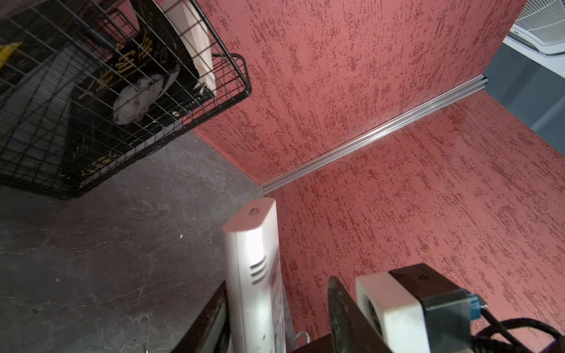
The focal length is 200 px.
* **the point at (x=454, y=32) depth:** 54 cm
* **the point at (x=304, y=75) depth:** 52 cm
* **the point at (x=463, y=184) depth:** 66 cm
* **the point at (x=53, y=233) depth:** 21 cm
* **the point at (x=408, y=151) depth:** 76 cm
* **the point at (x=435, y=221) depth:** 65 cm
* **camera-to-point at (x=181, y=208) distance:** 39 cm
